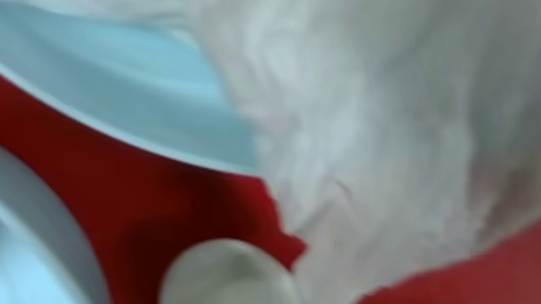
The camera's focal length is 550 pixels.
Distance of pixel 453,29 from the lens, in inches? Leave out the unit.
3.3
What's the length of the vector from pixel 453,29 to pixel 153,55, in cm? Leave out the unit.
5.1
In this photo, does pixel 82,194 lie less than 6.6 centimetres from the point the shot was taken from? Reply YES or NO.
NO
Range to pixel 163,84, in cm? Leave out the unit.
9.8
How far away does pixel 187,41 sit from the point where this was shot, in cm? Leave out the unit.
10.5
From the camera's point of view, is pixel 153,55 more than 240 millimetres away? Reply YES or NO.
NO
